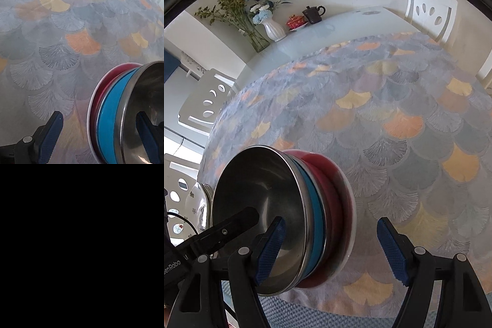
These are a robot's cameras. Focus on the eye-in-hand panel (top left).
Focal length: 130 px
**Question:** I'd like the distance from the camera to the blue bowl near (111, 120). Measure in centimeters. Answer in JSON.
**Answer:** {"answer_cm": 8.6}

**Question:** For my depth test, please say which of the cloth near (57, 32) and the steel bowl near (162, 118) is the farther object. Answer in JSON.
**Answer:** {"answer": "cloth"}

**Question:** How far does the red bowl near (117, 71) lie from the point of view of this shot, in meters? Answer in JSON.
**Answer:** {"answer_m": 0.133}

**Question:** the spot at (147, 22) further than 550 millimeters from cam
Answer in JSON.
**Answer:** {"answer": false}

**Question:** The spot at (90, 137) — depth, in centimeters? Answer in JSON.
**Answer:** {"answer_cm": 10.5}

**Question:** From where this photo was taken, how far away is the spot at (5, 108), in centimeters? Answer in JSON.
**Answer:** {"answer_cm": 13.5}

